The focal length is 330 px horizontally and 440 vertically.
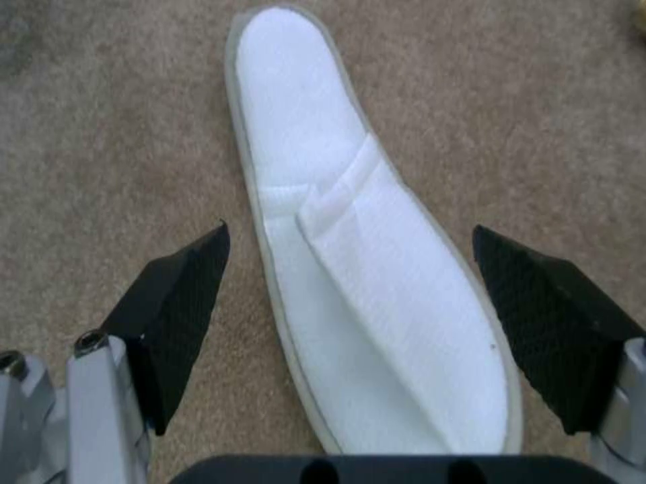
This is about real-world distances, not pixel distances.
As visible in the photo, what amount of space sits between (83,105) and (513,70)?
0.316 meters

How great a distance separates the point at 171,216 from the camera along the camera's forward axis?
0.668ft

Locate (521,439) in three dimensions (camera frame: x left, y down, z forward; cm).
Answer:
(-9.9, 7.4, 16.1)

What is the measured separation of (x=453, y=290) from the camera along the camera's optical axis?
0.164 meters

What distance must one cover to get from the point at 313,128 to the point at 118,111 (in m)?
0.143

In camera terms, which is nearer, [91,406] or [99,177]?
[91,406]

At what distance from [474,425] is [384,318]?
5.2cm

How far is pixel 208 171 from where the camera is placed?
0.214m

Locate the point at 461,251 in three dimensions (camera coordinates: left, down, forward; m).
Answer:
(-0.083, 0.005, 0.197)

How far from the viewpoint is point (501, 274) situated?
109mm

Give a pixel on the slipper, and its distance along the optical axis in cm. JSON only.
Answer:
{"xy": [350, 290], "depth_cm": 16.4}

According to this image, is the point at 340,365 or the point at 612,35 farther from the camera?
the point at 612,35

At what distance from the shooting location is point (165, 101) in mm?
231

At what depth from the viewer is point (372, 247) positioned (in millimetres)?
173

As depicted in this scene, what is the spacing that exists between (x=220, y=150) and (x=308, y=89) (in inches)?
2.62

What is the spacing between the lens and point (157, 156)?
0.712ft

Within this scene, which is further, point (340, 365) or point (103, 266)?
point (103, 266)

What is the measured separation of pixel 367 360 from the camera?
0.159 m
